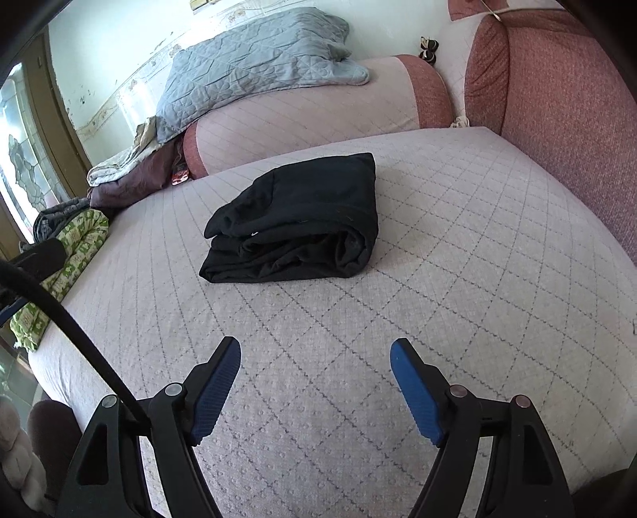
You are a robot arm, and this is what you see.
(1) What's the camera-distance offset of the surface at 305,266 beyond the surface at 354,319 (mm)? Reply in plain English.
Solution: Looks like 36 millimetres.
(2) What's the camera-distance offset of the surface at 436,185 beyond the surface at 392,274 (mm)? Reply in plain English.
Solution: Looks like 81 millimetres.
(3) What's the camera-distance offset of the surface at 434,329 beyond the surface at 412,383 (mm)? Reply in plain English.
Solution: Looks like 65 millimetres.
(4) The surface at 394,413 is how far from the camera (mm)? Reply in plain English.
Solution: It's 120 millimetres away.
